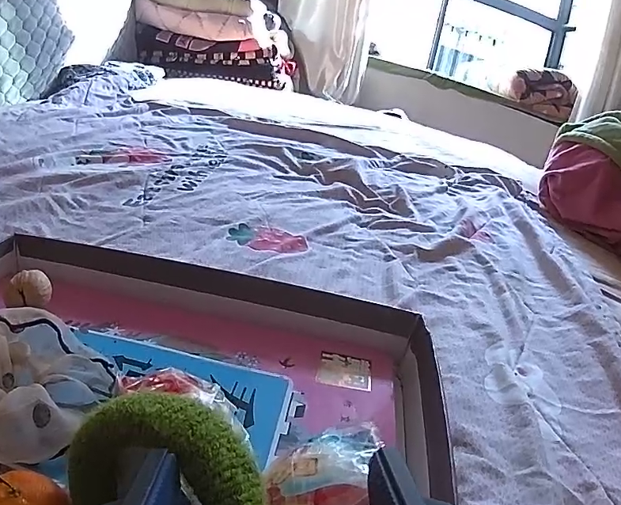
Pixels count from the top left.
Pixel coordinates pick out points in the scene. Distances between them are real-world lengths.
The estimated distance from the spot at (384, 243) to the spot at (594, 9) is 3154 mm.
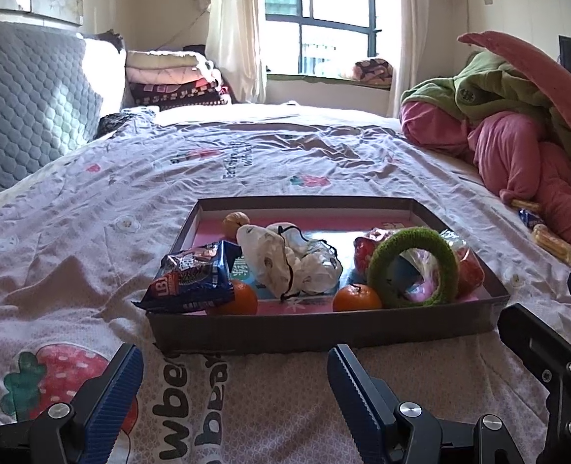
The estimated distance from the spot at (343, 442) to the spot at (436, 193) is 512 mm.
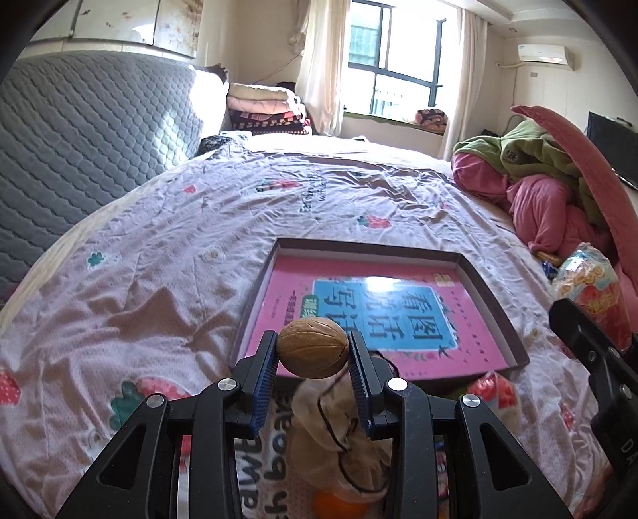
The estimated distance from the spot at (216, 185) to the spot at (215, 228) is 247 mm.
